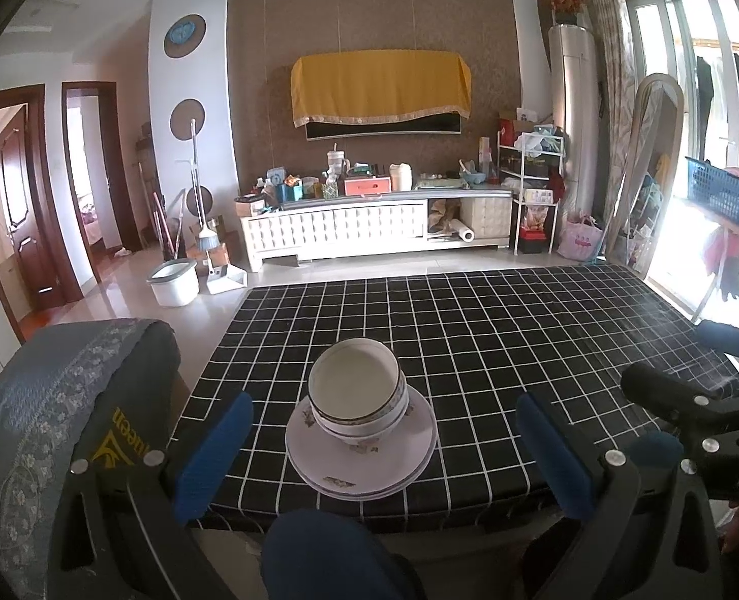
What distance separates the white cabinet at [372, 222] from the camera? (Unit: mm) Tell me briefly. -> The white cabinet at [372, 222] has a depth from the camera of 1890 mm.
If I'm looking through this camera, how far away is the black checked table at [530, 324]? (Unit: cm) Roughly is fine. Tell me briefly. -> The estimated depth of the black checked table at [530, 324] from the camera is 59 cm.
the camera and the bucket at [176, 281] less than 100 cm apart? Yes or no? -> No
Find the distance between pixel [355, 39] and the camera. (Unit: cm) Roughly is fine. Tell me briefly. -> Pixel [355, 39] is at a depth of 158 cm.
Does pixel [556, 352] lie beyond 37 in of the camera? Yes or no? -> No
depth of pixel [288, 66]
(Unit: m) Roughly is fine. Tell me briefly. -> The estimated depth of pixel [288, 66] from the camera is 1.65 m.
